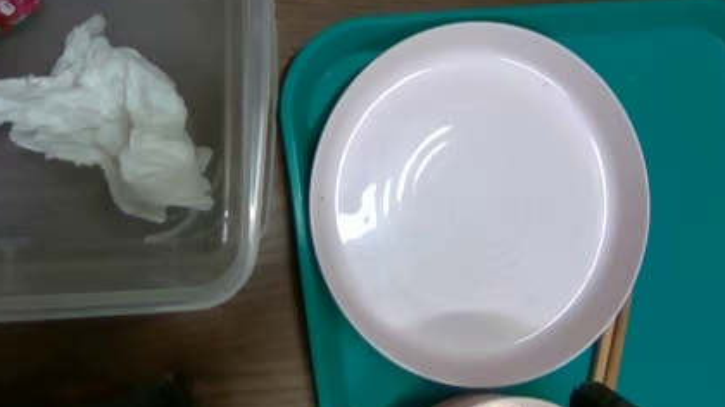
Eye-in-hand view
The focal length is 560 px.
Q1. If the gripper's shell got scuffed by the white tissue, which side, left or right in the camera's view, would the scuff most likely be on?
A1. Left.

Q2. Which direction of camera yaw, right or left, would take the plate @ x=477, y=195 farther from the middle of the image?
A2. Left.

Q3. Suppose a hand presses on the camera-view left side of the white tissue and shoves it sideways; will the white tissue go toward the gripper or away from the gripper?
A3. Toward the gripper.

